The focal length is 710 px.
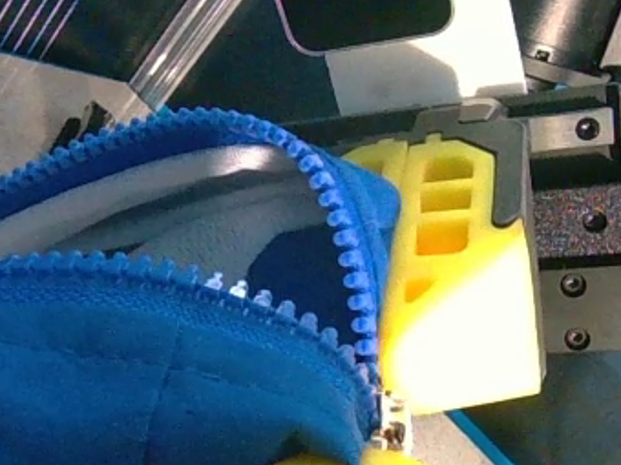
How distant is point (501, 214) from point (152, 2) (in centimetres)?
79.6

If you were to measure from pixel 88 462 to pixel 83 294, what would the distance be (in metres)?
0.022

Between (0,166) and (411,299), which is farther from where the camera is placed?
(0,166)

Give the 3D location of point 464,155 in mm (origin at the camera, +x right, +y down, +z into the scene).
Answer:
(33, -16, 149)

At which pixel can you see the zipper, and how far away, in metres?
(349, 289), 0.117 metres

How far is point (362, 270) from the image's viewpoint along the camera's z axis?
11.3cm

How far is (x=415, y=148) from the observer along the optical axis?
0.157m

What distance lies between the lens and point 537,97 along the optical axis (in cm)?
18.2

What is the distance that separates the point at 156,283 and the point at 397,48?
109 mm

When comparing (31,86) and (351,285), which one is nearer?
(351,285)

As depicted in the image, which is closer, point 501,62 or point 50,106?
point 501,62

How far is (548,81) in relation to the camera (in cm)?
23.5

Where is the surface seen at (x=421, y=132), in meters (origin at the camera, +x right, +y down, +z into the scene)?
(0.026, -0.023, 0.163)

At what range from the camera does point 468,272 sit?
4.75 inches

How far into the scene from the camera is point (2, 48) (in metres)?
0.732

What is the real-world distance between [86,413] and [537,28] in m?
0.192

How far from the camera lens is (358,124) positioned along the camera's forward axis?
0.181m

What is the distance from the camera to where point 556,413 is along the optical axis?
0.762 metres
